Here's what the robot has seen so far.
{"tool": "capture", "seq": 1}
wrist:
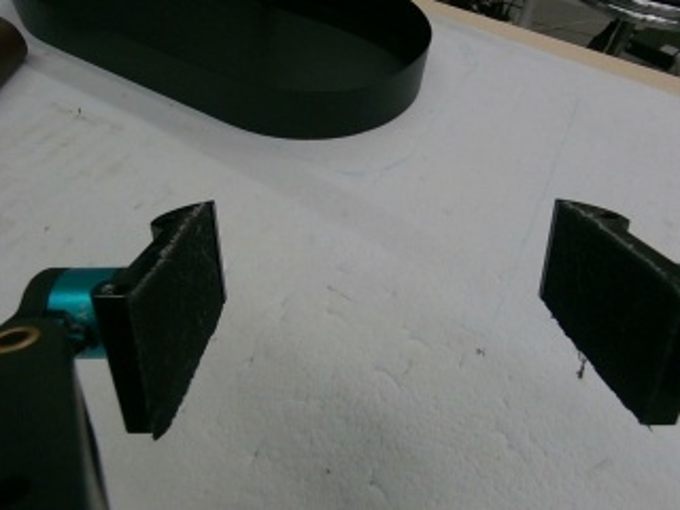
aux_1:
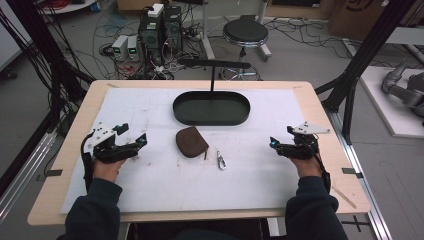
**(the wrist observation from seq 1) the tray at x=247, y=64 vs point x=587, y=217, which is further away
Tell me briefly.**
I think the tray at x=247, y=64.

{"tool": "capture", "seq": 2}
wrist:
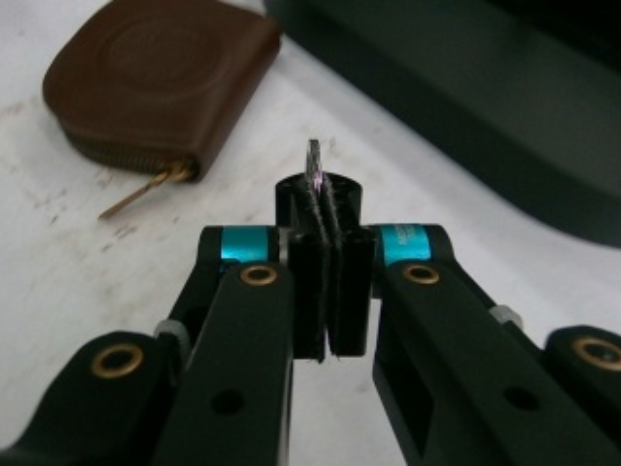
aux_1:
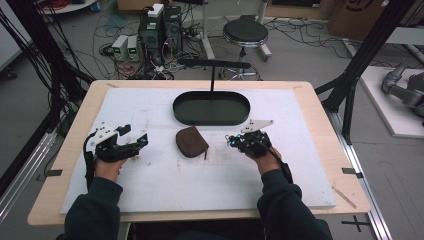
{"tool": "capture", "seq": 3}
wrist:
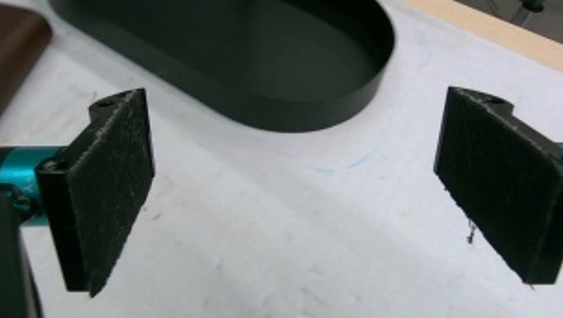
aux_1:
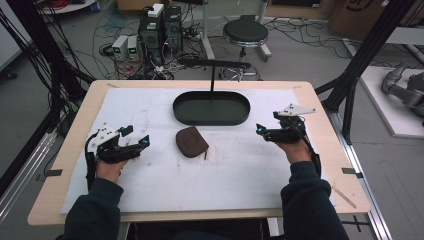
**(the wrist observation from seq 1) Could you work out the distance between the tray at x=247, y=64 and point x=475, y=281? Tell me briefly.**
Around 200 mm.

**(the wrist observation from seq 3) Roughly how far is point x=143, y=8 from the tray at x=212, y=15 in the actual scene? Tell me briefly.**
Roughly 55 mm in a straight line.

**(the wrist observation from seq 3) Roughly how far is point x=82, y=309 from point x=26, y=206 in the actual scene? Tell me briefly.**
The distance is about 126 mm.

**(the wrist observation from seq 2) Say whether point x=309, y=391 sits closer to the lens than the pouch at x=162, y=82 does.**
yes

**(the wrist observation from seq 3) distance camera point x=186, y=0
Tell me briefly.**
It's 322 mm away.

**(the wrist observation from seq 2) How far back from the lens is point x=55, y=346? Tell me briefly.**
Somewhere near 141 mm.

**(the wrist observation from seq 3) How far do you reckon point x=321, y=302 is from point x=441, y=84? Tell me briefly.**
It's about 189 mm.

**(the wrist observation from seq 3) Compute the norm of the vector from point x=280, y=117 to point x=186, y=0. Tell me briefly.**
~153 mm

